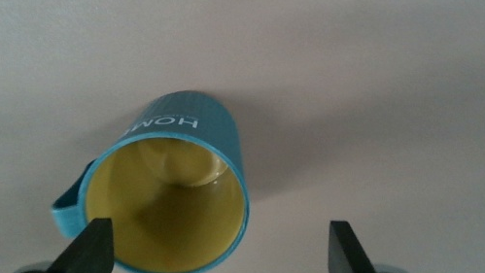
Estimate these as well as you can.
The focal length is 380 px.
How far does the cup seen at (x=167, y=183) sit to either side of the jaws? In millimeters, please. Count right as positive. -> -48
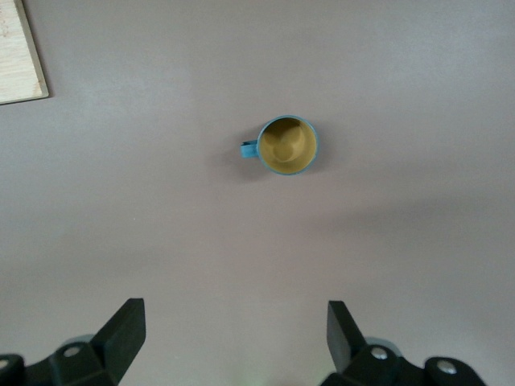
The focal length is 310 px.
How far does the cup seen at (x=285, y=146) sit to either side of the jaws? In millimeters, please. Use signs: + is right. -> +56
